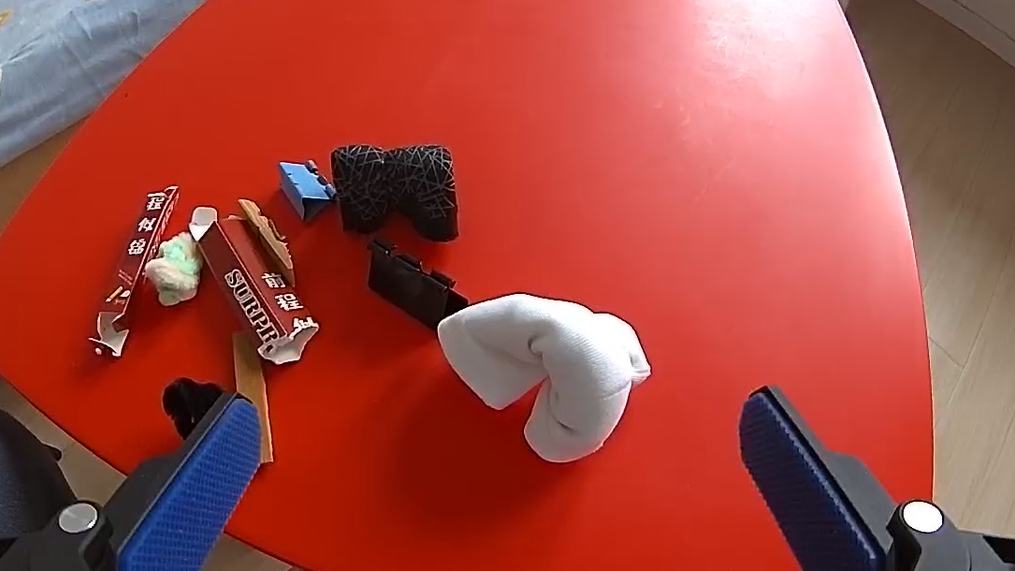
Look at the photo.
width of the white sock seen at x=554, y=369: 5.6 centimeters
